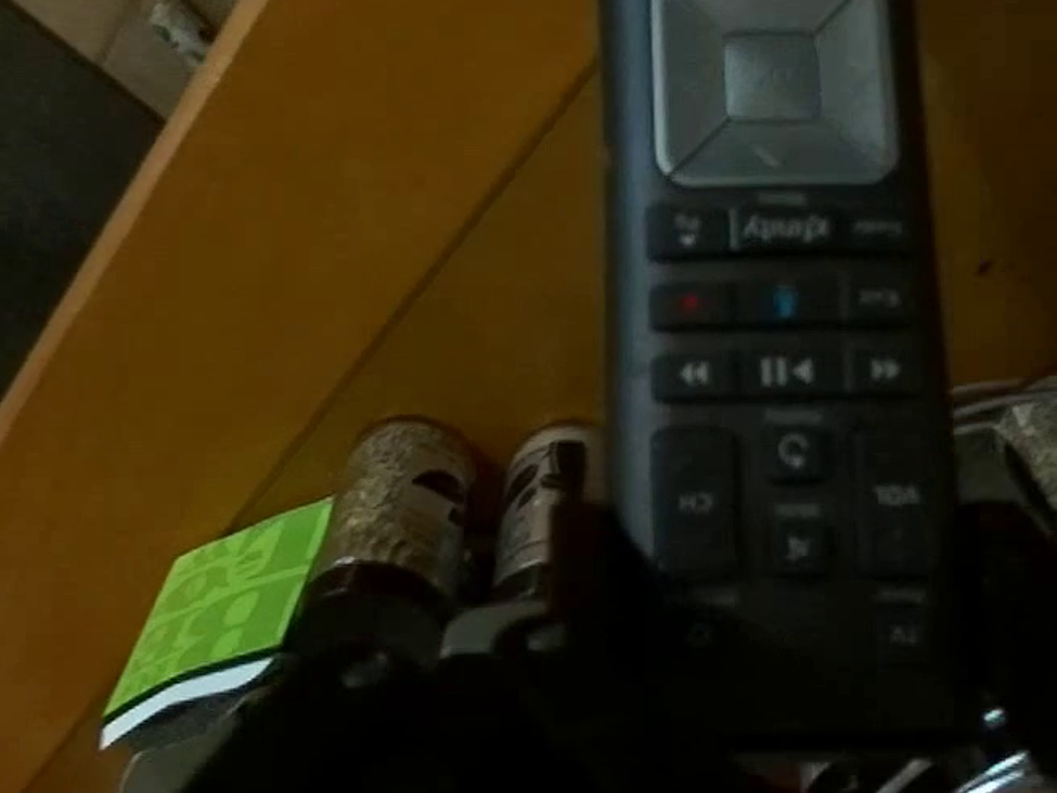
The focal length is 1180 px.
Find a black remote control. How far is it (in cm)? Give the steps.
Pixel: (779, 368)
Edge pixels: (609, 296), (935, 279)
Size in the image = sqrt((935 - 609)^2 + (296 - 279)^2) = 326 px
Physical size: about 4.5 cm
Distance = focal length * physical size / size in the image = 1180 * 4.5 / 326 = 16.3 cm
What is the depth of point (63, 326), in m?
0.384
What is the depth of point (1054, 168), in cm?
34.7
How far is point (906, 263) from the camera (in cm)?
16.3
